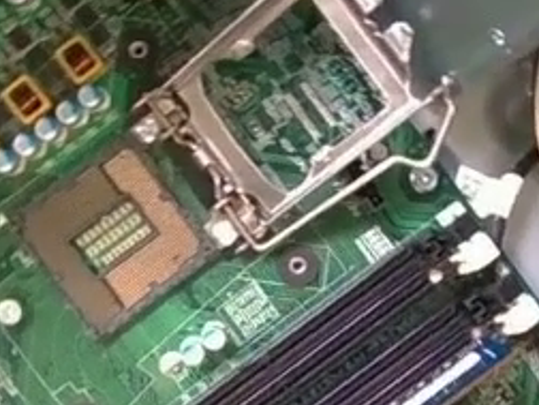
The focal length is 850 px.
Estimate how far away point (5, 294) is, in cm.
23.9
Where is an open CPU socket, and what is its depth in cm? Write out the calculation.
Location: (116, 234)
Edge pixels: (71, 178), (159, 297)
Size in the image = √((159 - 71)² + (297 - 178)²) = 148 px
True size ≈ 4.1 cm
Depth = focal length · true size / size in the image = 850 · 4.1 / 148 = 23.5 cm
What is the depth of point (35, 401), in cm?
24.1
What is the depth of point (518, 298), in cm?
22.5
